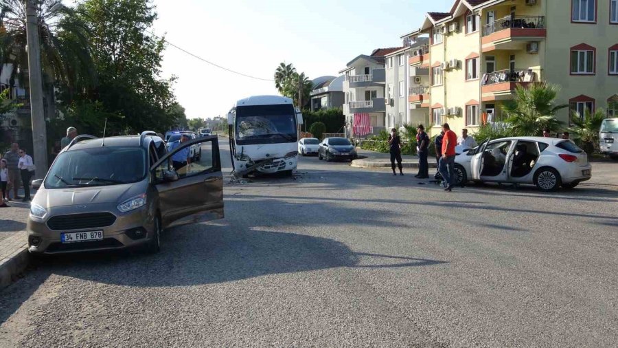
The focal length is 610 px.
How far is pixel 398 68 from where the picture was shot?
2452 inches

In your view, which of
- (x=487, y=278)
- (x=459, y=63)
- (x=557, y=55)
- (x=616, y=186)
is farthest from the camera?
(x=459, y=63)

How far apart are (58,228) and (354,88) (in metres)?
67.4

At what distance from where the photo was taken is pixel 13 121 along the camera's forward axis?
29.8 meters

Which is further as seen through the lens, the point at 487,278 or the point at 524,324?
the point at 487,278

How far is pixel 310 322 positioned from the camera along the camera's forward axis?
5703 mm

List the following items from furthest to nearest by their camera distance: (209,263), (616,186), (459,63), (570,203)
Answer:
(459,63)
(616,186)
(570,203)
(209,263)

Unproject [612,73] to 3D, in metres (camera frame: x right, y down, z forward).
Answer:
(19.00, -6.25, 38.44)

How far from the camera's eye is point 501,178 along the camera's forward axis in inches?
717

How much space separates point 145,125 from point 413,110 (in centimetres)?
2572

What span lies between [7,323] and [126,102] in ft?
122

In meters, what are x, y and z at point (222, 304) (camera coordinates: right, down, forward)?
(-0.91, 1.36, 6.41)

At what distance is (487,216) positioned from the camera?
12375mm

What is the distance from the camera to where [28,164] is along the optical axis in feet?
54.0

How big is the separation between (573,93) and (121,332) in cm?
3749

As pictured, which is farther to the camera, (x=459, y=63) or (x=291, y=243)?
(x=459, y=63)

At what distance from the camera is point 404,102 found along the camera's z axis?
60.2 m

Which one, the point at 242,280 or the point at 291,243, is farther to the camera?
the point at 291,243

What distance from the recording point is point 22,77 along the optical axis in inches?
1246

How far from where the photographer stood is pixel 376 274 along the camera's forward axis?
7504 mm

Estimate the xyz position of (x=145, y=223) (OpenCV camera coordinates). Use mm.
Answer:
(-2346, 703, 8805)

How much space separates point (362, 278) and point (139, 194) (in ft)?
12.0

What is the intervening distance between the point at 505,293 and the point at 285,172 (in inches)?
713
